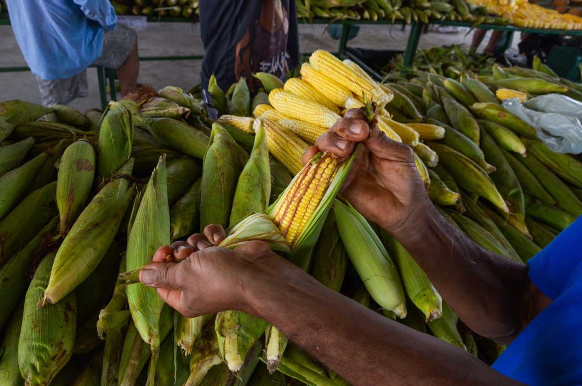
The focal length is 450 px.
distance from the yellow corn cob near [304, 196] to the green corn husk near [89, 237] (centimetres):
28.6
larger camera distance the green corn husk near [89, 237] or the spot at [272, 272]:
green corn husk near [89, 237]
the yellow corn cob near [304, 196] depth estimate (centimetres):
58.0
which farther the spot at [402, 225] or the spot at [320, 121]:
spot at [320, 121]
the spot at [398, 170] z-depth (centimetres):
61.7
